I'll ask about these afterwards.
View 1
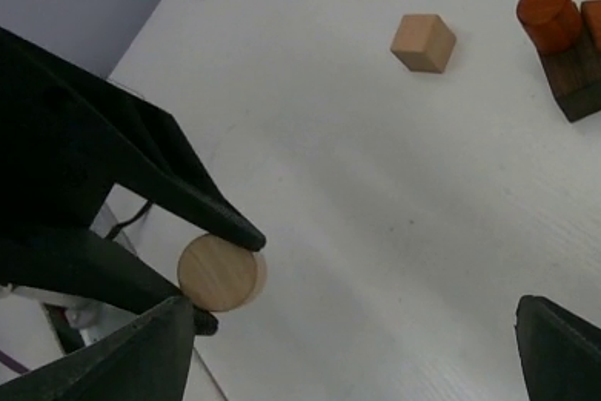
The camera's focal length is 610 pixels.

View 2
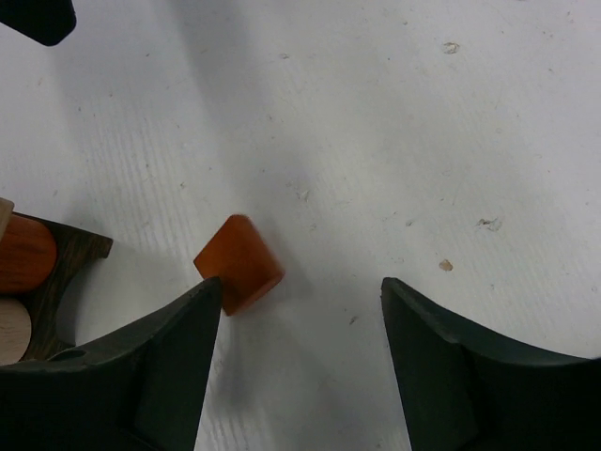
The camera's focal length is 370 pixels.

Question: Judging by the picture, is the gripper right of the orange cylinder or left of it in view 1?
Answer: left

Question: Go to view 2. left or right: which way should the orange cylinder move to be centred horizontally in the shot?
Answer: right

